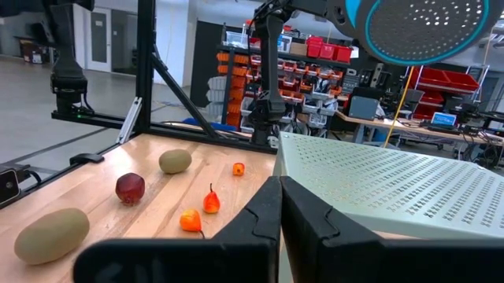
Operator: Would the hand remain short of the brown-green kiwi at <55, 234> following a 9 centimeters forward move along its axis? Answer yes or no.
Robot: Yes
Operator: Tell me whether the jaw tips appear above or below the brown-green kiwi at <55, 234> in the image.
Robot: In the image, the jaw tips are above the brown-green kiwi at <55, 234>.
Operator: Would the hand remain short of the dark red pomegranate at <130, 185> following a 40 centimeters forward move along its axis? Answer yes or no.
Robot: No
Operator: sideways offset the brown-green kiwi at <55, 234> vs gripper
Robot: My estimate is 232 millimeters left.
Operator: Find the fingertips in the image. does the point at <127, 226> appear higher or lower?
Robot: The point at <127, 226> is lower in the image.
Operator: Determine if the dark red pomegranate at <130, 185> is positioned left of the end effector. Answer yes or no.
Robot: Yes
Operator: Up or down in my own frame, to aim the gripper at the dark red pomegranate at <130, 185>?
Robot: Shift down.
